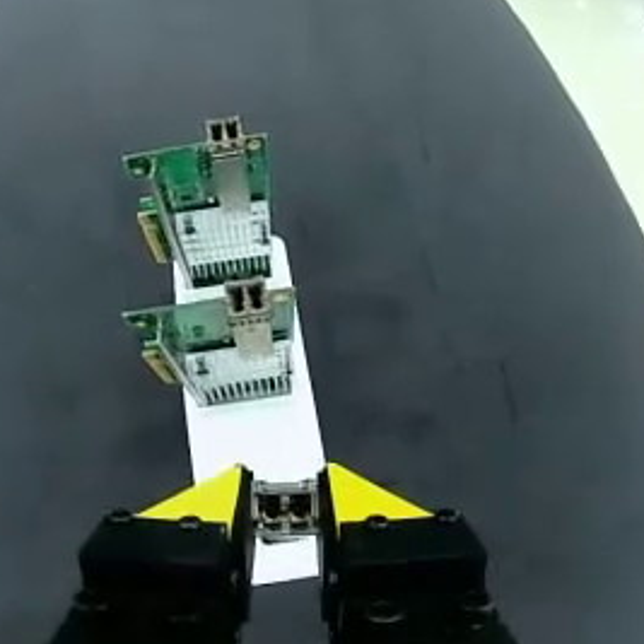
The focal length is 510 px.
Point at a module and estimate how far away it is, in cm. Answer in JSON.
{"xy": [203, 213], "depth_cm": 25.3}
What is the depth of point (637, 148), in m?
1.45
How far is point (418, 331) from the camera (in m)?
0.34
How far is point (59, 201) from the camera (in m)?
0.38
